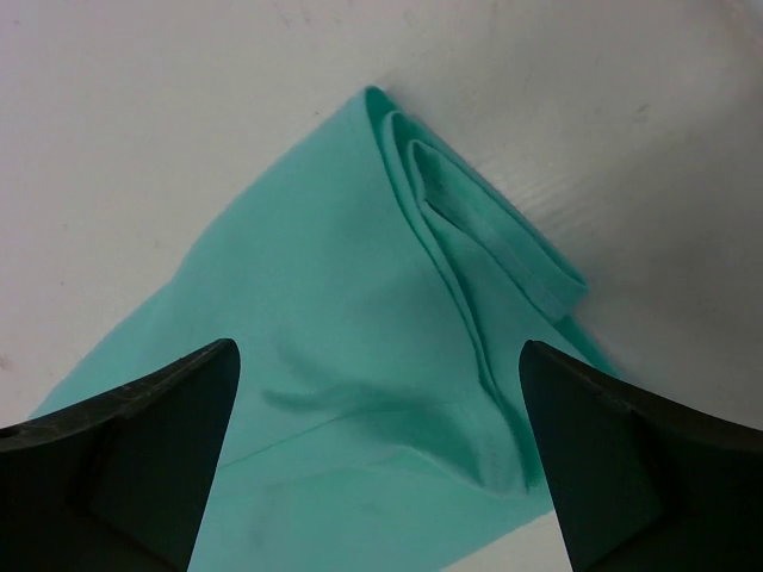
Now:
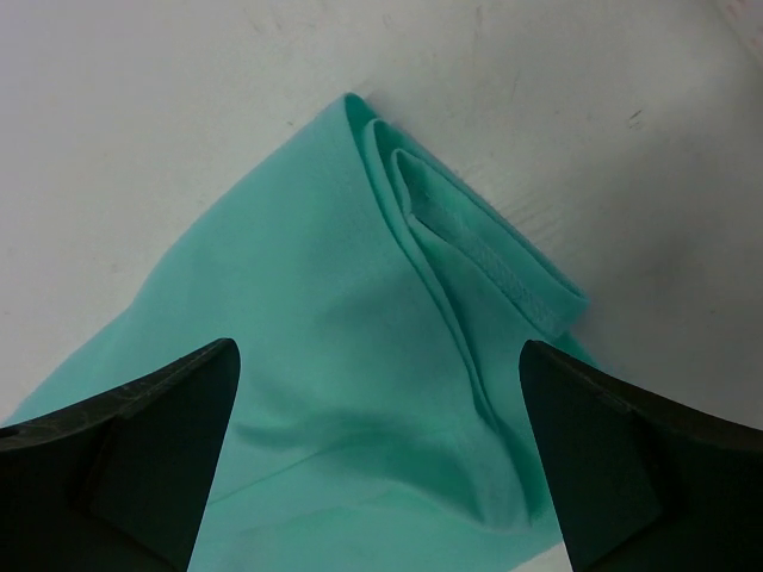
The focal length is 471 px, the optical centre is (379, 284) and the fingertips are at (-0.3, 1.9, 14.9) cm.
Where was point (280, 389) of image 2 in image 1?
[304, 361]
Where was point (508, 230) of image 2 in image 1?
[516, 219]
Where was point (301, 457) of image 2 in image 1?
[321, 420]
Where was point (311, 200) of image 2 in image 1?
[333, 188]
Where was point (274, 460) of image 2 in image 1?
[296, 423]
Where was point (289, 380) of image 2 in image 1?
[312, 353]
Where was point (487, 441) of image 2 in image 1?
[490, 414]
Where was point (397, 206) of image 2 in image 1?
[412, 195]
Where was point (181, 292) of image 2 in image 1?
[216, 270]
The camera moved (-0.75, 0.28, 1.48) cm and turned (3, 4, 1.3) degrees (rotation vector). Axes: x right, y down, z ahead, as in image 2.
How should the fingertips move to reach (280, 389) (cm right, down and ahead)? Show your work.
In image 1: (304, 361)
Lens distortion: small
With the camera's turn undone = (304, 361) rotated by (-3, -4, -1.3) degrees = (271, 390)
Disparity in x = 271 − 280 = -9 px, too small to triangulate
Estimated depth ≈ 20.8 cm
Right of the camera = (x − centre x) × depth / focal length = (280 − 379) × 20.8 / 471 = -4.4 cm
Down from the camera = (y − centre y) × depth / focal length = (389 − 284) × 20.8 / 471 = 4.6 cm
From the fingertips = (right, down, depth) − fingertips = (-4.4, 4.6, 20.8) − (-0.3, 1.9, 14.9) = (-4.1, 2.7, 5.9) cm
Would the fingertips close on that exact spot? no
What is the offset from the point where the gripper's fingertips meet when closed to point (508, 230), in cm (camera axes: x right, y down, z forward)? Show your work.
In image 1: (516, 219)
Lens distortion: small
With the camera's turn undone = (516, 219) rotated by (-3, -4, -1.3) degrees = (479, 242)
Disparity in x = 479 − 508 = -29 px
Pixels from centre = 479 − 379 = 100 px
Depth = (focal length × move right − pixels from centre × move ahead) / disparity = (471 × (-0.75) − 100 × 1.48) / (-29) = (-353.25 − 148) / (-29) = -501.25 / (-29) = 17.3 cm
Right of the camera = (x − centre x) × depth / focal length = (508 − 379) × 17.3 / 471 = 4.7 cm
Down from the camera = (y − centre y) × depth / focal length = (230 − 284) × 17.3 / 471 = -2.0 cm
From the fingertips = (right, down, depth) − fingertips = (4.7, -2.0, 17.3) − (-0.3, 1.9, 14.9) = (5.0, -3.9, 2.4) cm
Would the fingertips close on that exact spot? no
